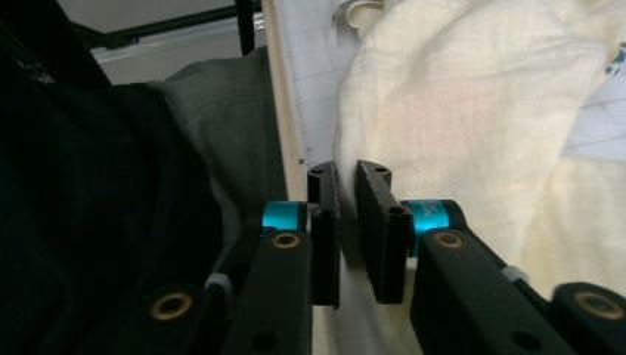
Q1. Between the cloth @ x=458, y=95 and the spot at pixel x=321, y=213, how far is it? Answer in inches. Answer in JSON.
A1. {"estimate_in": 3.5}

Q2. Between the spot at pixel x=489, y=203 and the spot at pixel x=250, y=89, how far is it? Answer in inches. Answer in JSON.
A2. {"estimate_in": 9.0}

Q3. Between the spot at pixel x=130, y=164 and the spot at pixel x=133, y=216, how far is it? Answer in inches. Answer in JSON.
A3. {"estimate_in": 1.5}

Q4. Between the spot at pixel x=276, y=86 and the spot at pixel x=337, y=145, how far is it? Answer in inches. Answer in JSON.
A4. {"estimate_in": 3.8}

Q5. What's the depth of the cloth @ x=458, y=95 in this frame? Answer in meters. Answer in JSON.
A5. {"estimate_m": 0.131}

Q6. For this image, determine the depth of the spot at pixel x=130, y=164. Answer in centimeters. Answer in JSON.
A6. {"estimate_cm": 21.6}

